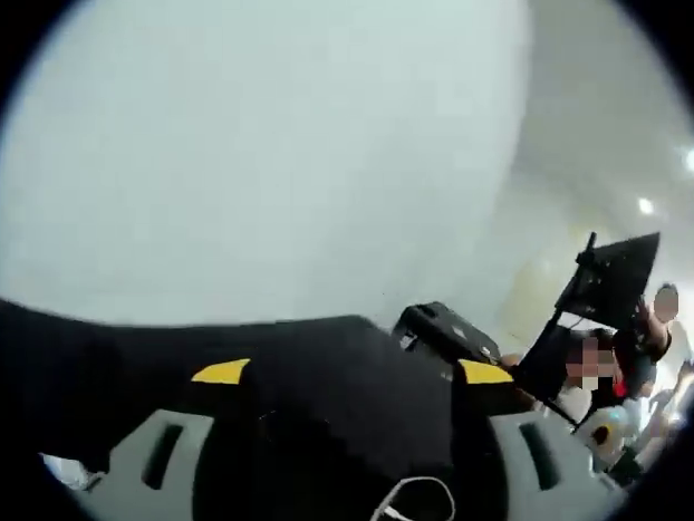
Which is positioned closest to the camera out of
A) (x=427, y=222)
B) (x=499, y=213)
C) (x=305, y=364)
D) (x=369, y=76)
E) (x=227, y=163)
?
(x=227, y=163)

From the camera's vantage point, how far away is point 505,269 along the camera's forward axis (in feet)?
6.031

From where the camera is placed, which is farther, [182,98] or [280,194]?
[280,194]

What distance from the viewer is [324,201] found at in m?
0.306

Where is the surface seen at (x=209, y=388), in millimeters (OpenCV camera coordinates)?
(-58, 54, 75)

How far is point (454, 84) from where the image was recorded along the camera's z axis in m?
0.349

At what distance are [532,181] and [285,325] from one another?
8.320ft

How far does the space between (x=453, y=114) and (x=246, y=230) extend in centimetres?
49.5

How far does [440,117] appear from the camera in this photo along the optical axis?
38.7 centimetres

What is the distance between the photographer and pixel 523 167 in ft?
5.720

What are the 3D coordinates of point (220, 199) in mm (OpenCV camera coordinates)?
(-122, -59, 197)

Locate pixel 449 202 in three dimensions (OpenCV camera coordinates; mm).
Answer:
(340, -194, 716)

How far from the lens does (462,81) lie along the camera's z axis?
36.3cm

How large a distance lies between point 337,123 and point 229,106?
0.132m

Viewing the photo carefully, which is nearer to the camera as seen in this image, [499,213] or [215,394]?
[215,394]

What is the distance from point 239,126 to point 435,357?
1222mm

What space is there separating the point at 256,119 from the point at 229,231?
0.117 metres

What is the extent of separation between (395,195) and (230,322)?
363 mm

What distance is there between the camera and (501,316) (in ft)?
5.923

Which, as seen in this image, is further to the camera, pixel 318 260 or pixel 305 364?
pixel 318 260

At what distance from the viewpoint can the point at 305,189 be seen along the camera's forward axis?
271 millimetres

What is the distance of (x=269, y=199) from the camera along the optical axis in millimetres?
241

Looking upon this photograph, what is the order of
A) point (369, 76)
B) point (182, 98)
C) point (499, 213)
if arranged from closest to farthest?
1. point (182, 98)
2. point (369, 76)
3. point (499, 213)
